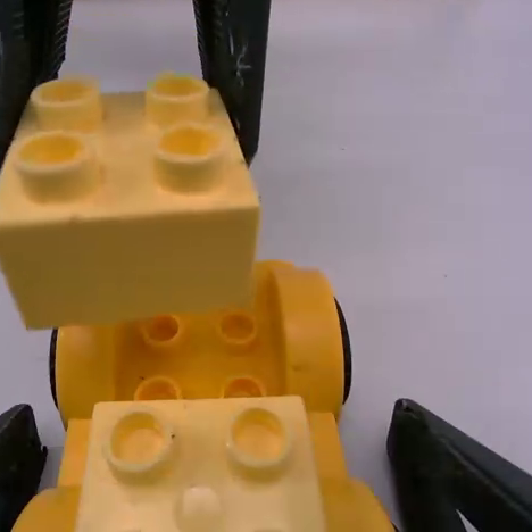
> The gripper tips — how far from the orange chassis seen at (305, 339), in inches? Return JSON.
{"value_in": 1.1}
